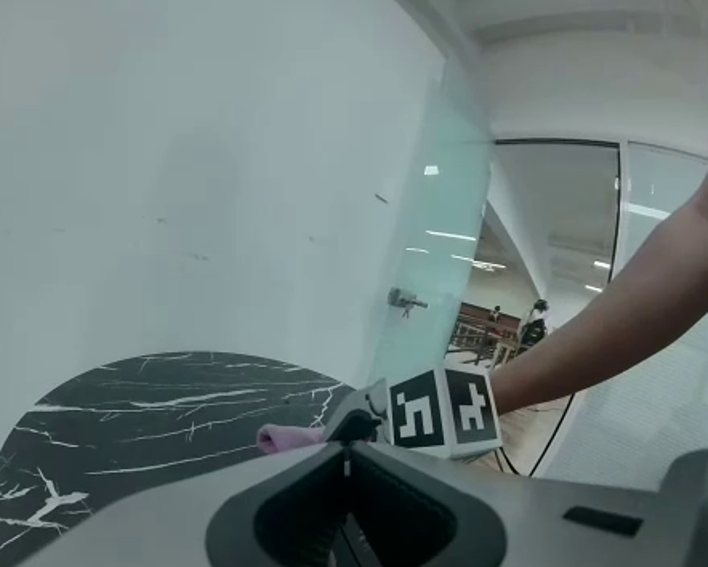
Find the depth of the spot at pixel [412, 332].
1.374 meters
How far is the spot at pixel [484, 125] from me, looking through this camera?
1.594 meters
Say the depth of the spot at pixel [394, 422].
0.166 meters
Estimate the camera's range to the spot at pixel [309, 468].
0.070 meters
